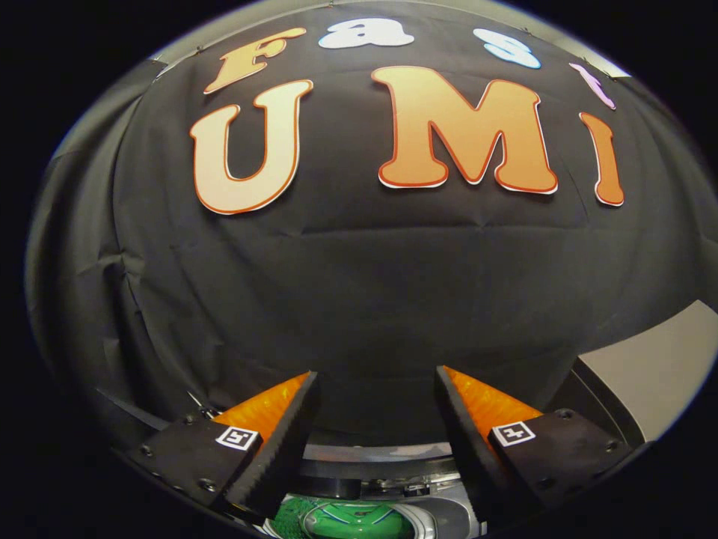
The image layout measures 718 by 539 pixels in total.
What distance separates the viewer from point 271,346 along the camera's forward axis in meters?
0.51

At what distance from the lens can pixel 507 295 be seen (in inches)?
16.02

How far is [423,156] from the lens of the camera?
348mm

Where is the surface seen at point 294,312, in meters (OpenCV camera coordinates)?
(-0.132, 0.099, 0.470)

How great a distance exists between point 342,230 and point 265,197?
16.7 centimetres

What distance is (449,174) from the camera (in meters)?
0.35

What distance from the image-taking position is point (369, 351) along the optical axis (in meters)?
0.47

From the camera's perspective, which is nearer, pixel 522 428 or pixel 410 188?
pixel 522 428

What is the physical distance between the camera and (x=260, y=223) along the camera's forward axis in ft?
1.39

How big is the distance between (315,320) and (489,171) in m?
0.46

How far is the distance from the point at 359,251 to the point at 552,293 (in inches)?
16.76

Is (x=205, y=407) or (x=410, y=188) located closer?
(x=410, y=188)

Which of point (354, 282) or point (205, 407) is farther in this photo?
point (205, 407)

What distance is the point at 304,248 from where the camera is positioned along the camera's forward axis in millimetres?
427

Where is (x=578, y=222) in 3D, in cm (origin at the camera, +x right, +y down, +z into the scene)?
(46.2, -11.9, 33.9)

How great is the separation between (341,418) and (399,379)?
24.9 centimetres

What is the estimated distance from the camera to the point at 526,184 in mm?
335

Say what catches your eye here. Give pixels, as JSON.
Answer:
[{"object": "green garment", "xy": [341, 518]}]
